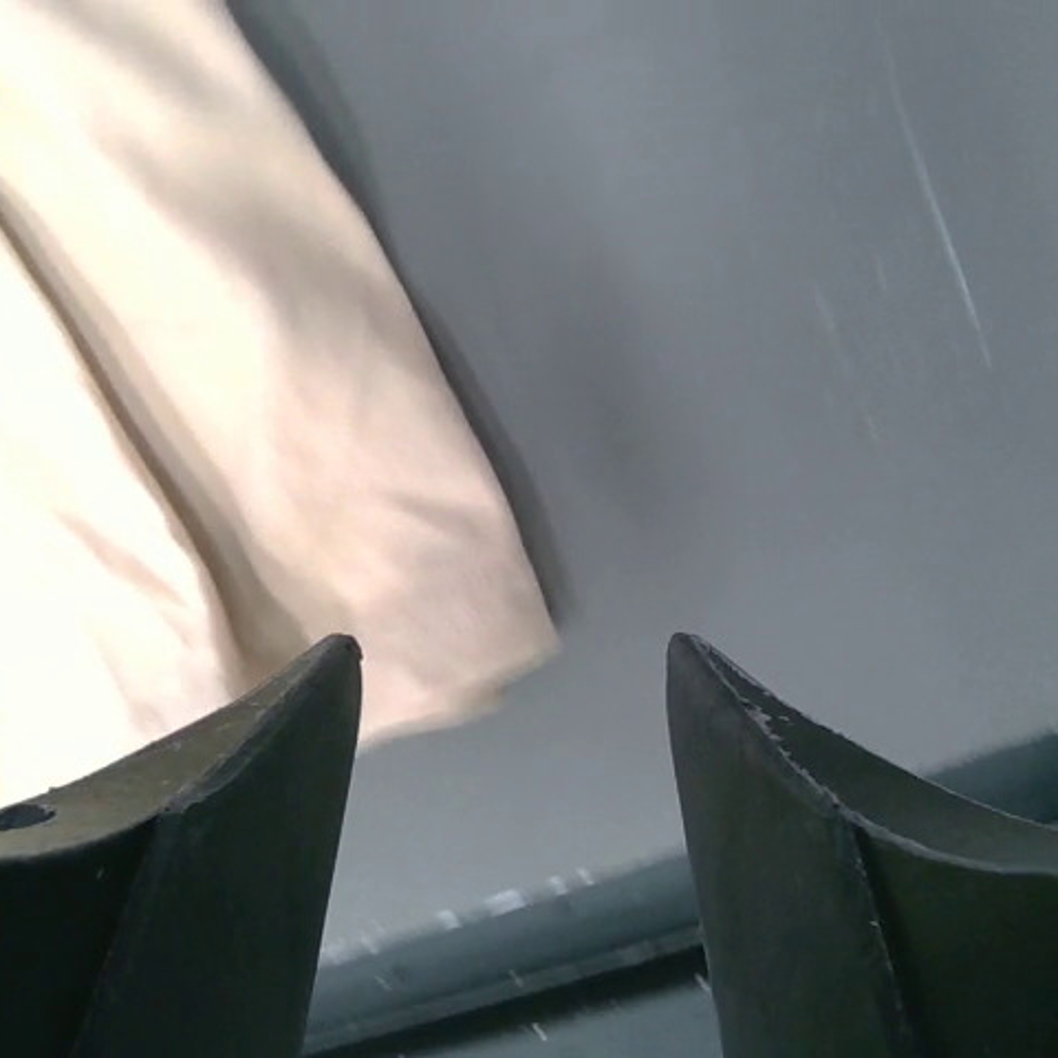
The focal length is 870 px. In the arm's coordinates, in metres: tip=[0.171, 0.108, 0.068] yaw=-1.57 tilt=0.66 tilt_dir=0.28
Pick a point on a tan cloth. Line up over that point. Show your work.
Tan cloth: at (153, 457)
Spot straight below the gripper: (567, 562)
Offset right in the image ≈ -0.099 m
Offset up in the image ≈ 0.023 m
Image right, in the arm's axes = (cos(yaw), sin(yaw)) = (cos(-1.57), sin(-1.57)) = (0.001, -1.000)
Image up, in the arm's axes = (-sin(yaw), cos(yaw)) = (1.000, 0.001)
Move = offset right * image right + offset up * image up = -0.099 * (0.001, -1.000) + 0.023 * (1.000, 0.001) = (0.023, 0.099) m
New position = tip + move = (0.171, 0.108) + (0.023, 0.099) = (0.194, 0.207) m
Length of the move = sqrt(0.023^2 + 0.099^2) = 0.102 m
Already lined up (within 0.02 m)? 0.102 >= 0.02, so no
